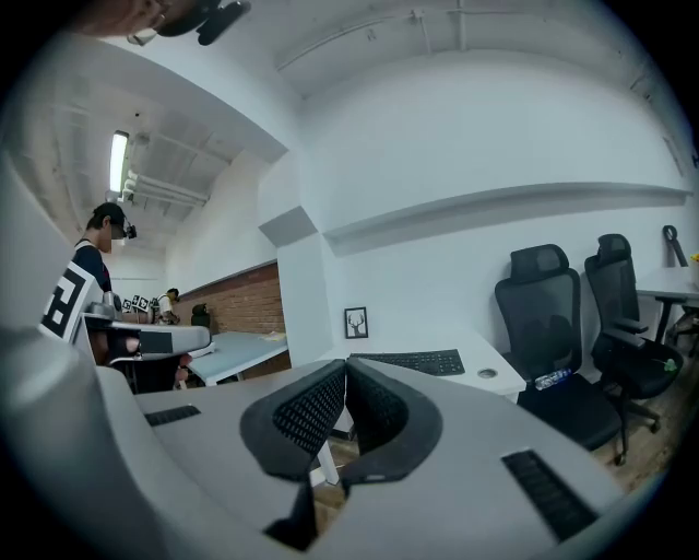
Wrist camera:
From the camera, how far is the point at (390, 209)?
~0.87 m.
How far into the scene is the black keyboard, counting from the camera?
~0.53 m.
